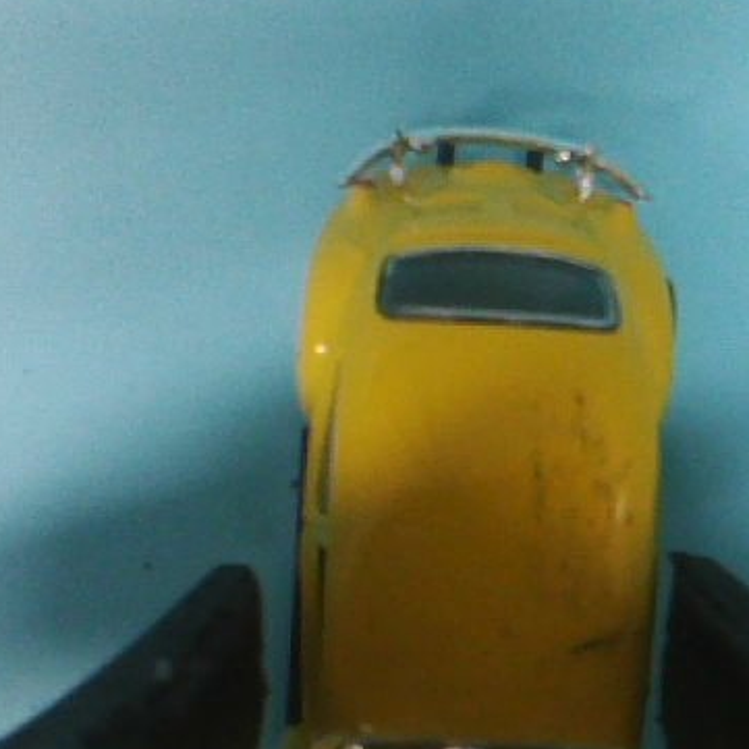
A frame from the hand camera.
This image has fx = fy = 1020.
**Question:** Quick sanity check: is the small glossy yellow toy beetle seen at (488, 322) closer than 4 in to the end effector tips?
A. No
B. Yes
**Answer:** B.

